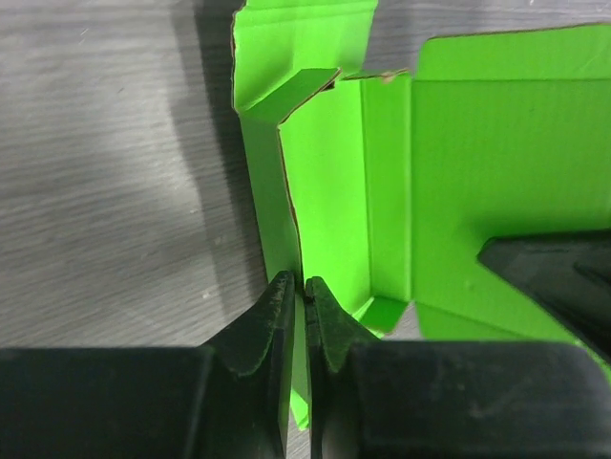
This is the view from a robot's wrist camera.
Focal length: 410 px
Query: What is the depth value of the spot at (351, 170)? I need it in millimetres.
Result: That's 194 mm.
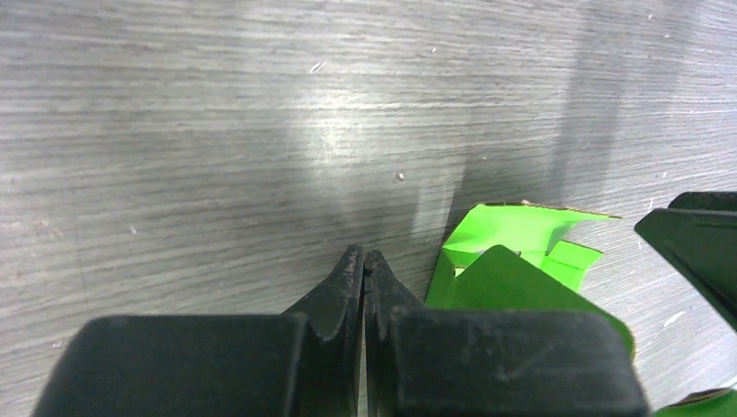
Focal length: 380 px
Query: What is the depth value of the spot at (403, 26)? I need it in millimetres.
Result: That's 134 mm.
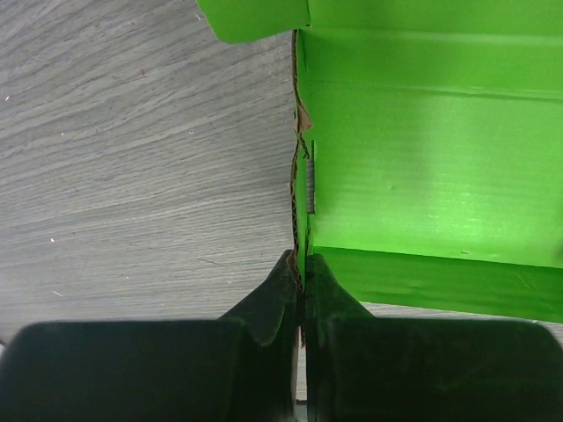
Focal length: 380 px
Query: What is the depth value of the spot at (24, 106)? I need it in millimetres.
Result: That's 156 mm.
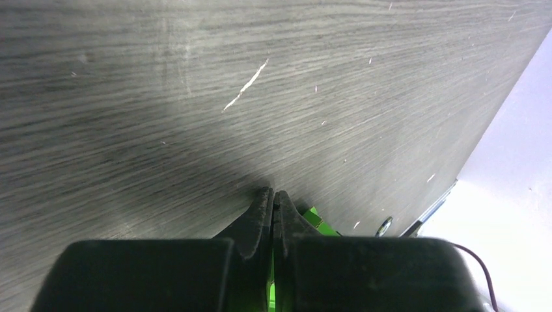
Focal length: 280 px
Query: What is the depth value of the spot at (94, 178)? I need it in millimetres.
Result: That's 83 mm.
